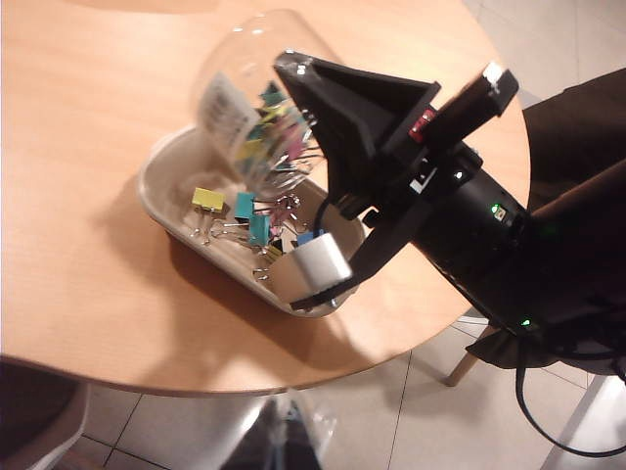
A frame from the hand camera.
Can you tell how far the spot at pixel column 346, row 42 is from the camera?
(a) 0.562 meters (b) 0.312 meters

a

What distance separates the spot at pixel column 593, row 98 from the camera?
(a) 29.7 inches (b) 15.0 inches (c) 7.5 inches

a

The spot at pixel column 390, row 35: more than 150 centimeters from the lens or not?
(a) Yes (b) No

b

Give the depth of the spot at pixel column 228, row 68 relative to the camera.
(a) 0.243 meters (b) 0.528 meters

a

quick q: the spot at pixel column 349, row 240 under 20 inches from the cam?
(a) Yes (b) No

a

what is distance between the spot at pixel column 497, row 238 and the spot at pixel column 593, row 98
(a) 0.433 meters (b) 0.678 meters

b

